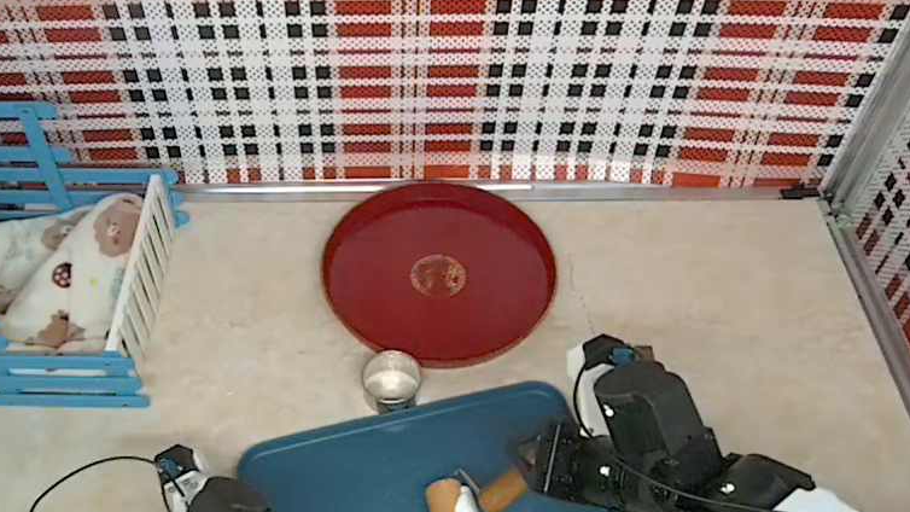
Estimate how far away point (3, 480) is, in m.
0.981
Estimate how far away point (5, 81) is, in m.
1.151
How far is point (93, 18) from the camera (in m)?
1.079
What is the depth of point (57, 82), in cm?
116.2
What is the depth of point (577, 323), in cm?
110.3
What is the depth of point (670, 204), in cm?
124.6
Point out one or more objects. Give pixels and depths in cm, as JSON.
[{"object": "baby doll in crib", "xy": [51, 281], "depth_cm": 105.5}, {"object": "round red tray", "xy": [441, 274], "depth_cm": 114.2}]
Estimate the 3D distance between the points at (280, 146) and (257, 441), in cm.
45.7
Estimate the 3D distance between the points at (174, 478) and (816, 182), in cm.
98.8
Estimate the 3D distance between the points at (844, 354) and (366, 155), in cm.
67.4
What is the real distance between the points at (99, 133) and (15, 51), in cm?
15.7
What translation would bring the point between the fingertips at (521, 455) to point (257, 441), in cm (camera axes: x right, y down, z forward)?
-27.4, 1.0, 12.9
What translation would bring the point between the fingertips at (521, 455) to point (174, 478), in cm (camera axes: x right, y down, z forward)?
-32.5, 1.2, -4.2
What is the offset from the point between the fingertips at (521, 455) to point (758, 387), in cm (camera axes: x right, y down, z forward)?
31.2, -4.1, 19.8
